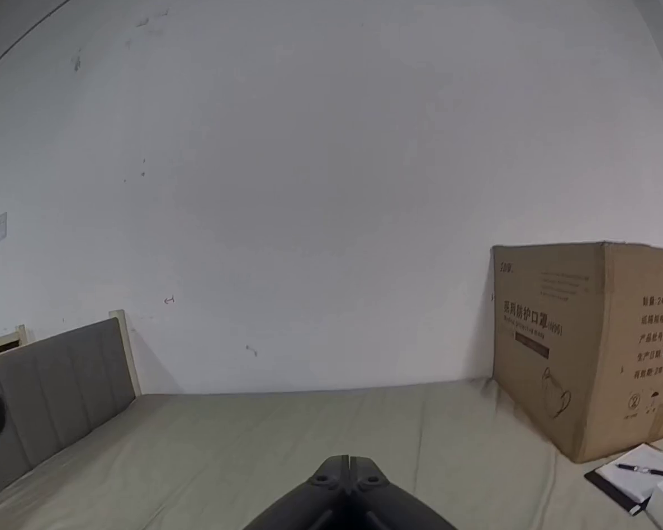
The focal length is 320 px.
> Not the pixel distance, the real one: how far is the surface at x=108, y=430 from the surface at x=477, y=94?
182.6 cm.
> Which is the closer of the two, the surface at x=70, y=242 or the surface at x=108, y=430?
The surface at x=108, y=430.
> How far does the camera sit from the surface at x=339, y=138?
112.3 cm.
